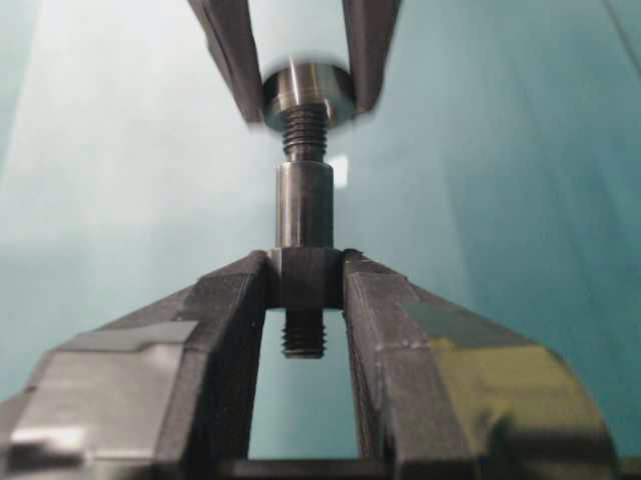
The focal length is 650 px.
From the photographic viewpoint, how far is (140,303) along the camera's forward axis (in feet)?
0.96

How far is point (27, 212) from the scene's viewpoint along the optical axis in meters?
0.33

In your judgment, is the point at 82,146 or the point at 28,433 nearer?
the point at 28,433

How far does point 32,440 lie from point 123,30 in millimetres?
362

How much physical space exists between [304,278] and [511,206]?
161 mm

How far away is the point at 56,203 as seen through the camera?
0.33 m

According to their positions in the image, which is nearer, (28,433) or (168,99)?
(28,433)

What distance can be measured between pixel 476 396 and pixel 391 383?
1.2 centimetres

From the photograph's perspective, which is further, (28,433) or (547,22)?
(547,22)

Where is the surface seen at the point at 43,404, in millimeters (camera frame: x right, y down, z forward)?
(-33, 19, 79)

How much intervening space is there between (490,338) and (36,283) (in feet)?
0.86

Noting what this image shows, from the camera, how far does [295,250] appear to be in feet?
0.51

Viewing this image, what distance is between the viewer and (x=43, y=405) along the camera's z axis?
0.259 ft

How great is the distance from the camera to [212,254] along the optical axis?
30.0 cm

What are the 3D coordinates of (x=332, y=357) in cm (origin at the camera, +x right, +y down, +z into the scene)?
(0.7, 4.4, 26.7)

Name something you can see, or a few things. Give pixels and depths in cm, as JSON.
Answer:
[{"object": "washer", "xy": [308, 92], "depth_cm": 15.8}]

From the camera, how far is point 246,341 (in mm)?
126

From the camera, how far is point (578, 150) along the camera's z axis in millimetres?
294
